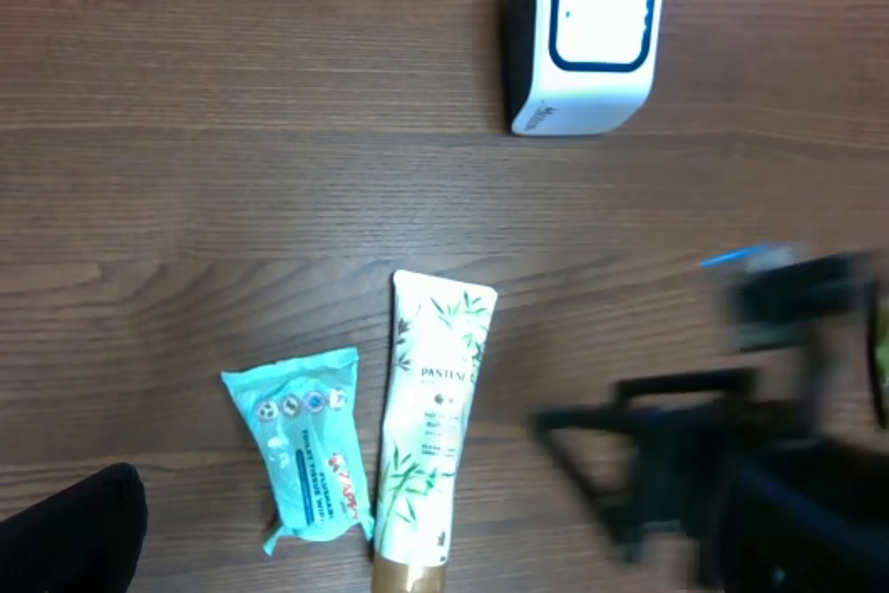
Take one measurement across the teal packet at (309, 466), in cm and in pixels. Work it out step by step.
Physical size: about 11.7 cm
Edges: (289, 361), (324, 540)
Apparent size = sqrt((324 - 289)^2 + (540 - 361)^2) = 182 px
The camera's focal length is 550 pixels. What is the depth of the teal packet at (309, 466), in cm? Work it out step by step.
Depth = focal length * physical size / apparent size = 550 * 11.7 / 182 = 35.4 cm
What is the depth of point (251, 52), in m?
0.37
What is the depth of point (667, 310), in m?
0.43
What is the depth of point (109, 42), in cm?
35.4
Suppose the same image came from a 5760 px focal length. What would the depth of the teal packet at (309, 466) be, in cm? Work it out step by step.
Depth = focal length * physical size / apparent size = 5760 * 11.7 / 182 = 370.3 cm
